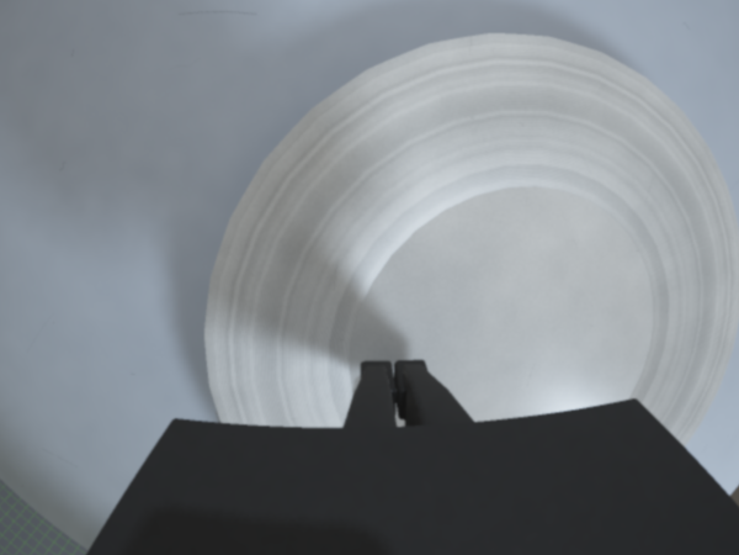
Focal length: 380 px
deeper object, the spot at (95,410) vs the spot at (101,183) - the spot at (95,410)
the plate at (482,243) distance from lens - 5.0 in
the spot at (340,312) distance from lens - 5.2 in
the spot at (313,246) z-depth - 4.7 in
